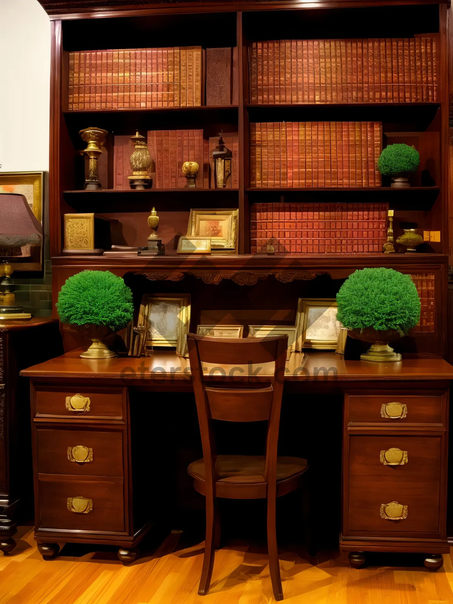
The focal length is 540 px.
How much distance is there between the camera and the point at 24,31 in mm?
2873

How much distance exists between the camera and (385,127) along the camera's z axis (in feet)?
8.86

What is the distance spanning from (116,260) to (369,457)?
1409 millimetres

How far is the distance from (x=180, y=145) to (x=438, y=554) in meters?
2.13

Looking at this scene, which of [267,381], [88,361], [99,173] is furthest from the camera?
[99,173]

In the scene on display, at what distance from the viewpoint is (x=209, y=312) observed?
2.80m

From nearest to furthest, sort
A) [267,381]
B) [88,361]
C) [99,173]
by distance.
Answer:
[267,381], [88,361], [99,173]

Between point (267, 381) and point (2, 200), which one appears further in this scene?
point (2, 200)

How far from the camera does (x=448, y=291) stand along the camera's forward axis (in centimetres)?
275

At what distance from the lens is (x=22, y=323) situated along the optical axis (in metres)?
2.48

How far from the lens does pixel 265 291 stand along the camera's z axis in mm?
2787

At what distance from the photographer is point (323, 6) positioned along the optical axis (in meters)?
2.46

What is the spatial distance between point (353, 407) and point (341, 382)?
0.11 meters

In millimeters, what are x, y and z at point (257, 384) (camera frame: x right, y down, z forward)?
(117, 308, 2035)

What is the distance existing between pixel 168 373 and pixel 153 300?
2.38 feet

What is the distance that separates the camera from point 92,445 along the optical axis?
7.09 ft

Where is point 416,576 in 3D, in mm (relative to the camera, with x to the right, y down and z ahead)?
(741, 1070, 2115)

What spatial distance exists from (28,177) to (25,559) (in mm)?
1868

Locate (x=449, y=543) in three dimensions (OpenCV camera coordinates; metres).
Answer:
(0.94, 1.02, 2.29)

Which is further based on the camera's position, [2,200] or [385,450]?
[2,200]

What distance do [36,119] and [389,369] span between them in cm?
220

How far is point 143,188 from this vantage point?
263 centimetres
